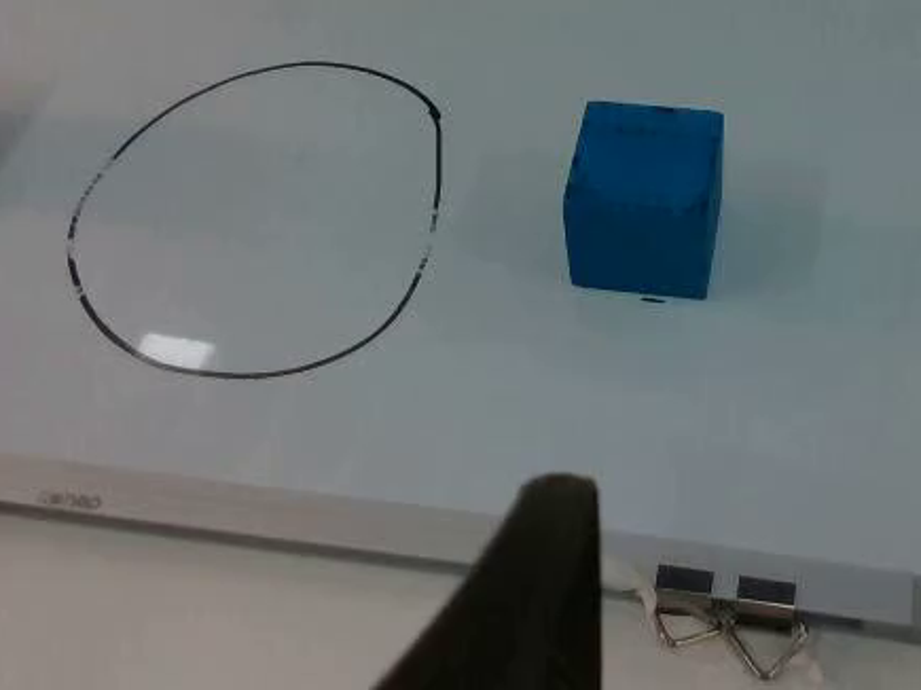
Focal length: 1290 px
Prompt: What's the camera depth reading for the black drawn circle at pixel (314,64)?
Response: 0.561 m.

Prompt: From this photo, how wide is the blue cube at pixel (644,183)?
Response: 0.052 m.

Prompt: The blue cube at pixel (644,183) is how far from the camera?
Response: 0.440 m.

